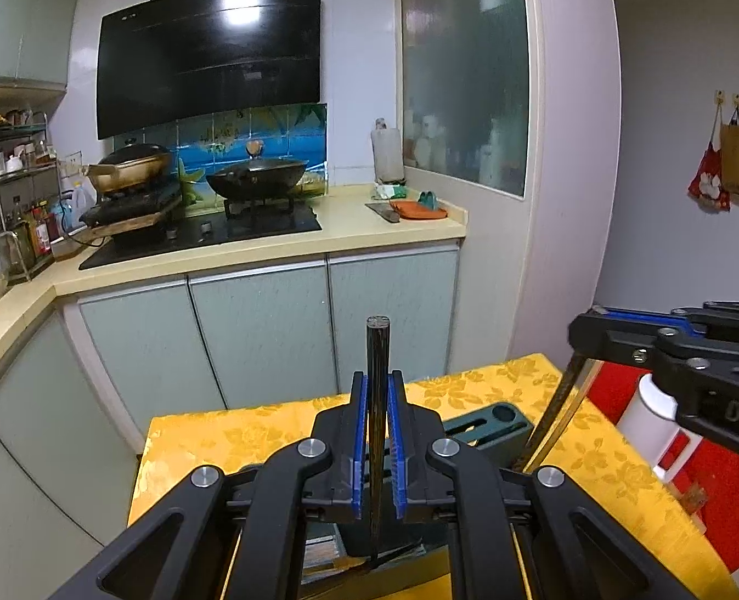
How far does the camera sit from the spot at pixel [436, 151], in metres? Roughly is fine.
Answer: About 1.02 m from the camera.
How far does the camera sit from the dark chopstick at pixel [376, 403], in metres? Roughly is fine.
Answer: About 0.11 m from the camera.
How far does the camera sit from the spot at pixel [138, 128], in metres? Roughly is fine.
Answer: About 0.86 m from the camera.
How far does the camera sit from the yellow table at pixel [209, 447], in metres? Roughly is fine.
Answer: About 0.38 m from the camera.
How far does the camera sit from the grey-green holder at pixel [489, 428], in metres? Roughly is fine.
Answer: About 0.22 m from the camera.
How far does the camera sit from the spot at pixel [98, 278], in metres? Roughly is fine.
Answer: About 0.67 m from the camera.
